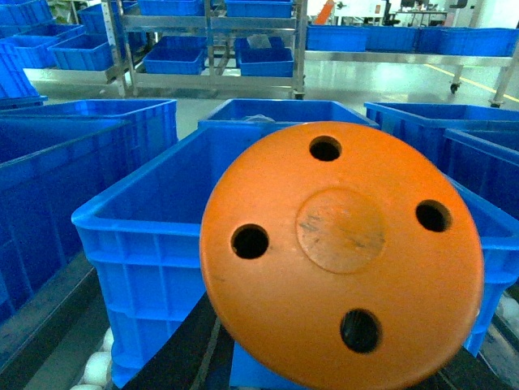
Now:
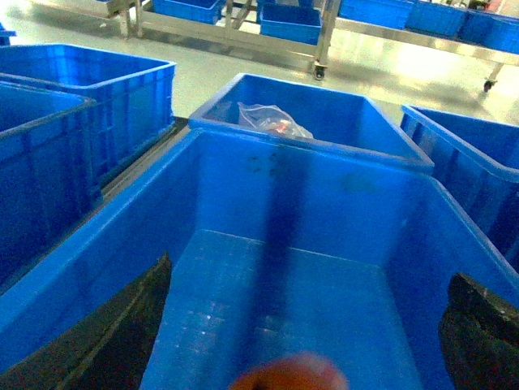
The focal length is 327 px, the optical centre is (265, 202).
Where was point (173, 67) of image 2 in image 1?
[175, 103]
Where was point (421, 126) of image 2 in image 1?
[379, 113]
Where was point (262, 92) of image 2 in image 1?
[249, 110]
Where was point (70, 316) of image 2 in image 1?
[155, 202]
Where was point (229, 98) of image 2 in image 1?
[223, 115]
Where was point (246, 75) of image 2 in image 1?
[234, 100]
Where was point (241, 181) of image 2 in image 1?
hidden
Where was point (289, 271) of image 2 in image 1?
hidden
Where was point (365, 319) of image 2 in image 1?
hidden
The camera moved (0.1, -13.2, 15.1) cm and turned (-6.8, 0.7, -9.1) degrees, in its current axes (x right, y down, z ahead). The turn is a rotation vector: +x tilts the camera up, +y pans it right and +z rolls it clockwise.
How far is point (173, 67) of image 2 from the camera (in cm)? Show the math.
In image 1: (175, 103)
Lens distortion: small
Without the rotation = (175, 103) rotated by (6.8, -0.7, 9.1) degrees = (187, 44)
Parallax in y = 44 - 67 = -23 px
Pixels from centre = 44 - 202 = -158 px
Depth = (focal length × move down - pixels from centre × move ahead) / parallax = (327 × (-13.2) - (-158) × 15.1) / (-23) = (-4316.4 - (-2385.8)) / (-23) = -1930.6 / (-23) = 83.9 cm
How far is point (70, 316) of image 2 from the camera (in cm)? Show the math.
In image 1: (155, 202)
Lens distortion: small
Without the rotation = (155, 202) rotated by (6.8, -0.7, 9.1) degrees = (154, 145)
Parallax in y = 145 - 316 = -171 px
Pixels from centre = 145 - 202 = -57 px
Depth = (focal length × move down - pixels from centre × move ahead) / parallax = (327 × (-13.2) - (-57) × 15.1) / (-171) = (-4316.4 - (-860.7)) / (-171) = -3455.7 / (-171) = 20.2 cm
